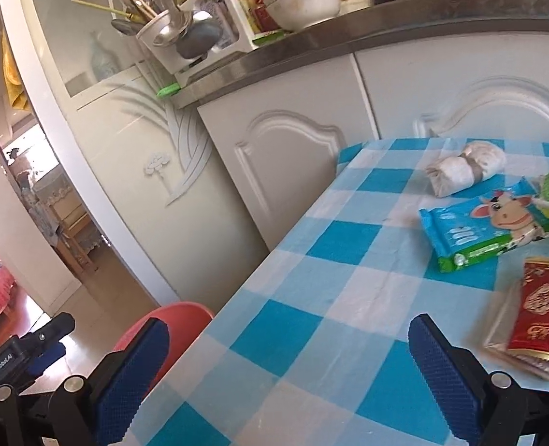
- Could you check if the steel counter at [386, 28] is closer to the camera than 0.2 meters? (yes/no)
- No.
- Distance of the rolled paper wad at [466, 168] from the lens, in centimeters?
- 24.2 centimeters.
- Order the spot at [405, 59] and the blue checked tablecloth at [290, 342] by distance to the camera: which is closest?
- The blue checked tablecloth at [290, 342].
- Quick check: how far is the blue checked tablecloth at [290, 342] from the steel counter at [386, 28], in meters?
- 0.374 meters.
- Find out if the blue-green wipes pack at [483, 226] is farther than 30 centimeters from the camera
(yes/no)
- No.
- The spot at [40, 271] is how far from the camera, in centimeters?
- 185.5 centimeters.
